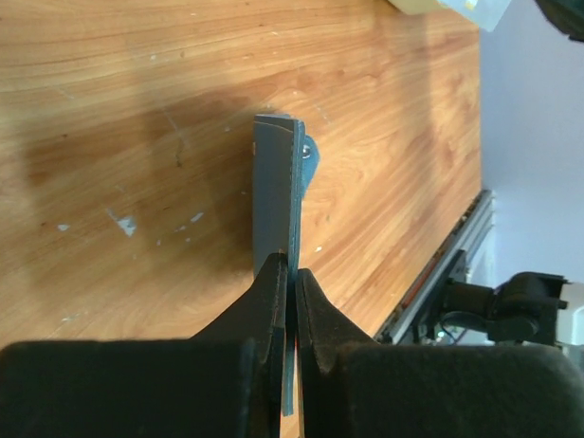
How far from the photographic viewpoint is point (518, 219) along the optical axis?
30.70 inches

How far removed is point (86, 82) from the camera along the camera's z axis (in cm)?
17.3

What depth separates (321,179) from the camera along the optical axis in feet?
1.051

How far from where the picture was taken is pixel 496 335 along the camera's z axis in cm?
50.3

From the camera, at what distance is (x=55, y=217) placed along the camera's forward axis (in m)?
0.169

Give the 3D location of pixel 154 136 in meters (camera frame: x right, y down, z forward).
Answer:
(-0.068, -0.041, 0.201)

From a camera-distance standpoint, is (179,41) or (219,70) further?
(219,70)

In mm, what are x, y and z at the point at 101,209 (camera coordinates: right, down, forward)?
(-85, -4, 184)

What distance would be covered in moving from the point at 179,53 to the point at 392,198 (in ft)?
0.907

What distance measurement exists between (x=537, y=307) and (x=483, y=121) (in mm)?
386

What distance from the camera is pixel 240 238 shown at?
256 mm

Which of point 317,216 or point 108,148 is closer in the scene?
point 108,148

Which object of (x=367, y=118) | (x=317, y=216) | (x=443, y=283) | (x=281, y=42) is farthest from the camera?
(x=443, y=283)

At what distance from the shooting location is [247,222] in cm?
25.9

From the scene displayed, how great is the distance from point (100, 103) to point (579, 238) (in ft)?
2.696

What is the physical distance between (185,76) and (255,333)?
16.7 centimetres

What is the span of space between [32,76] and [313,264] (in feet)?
0.726

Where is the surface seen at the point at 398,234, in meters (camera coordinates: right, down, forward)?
(0.117, 0.017, 0.448)

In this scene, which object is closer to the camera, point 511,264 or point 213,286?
point 213,286

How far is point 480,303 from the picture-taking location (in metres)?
0.529

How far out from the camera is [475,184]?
0.677m

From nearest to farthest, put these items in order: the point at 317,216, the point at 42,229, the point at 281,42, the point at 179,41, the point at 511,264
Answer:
the point at 42,229 < the point at 179,41 < the point at 281,42 < the point at 317,216 < the point at 511,264

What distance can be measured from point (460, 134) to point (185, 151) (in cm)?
48.4
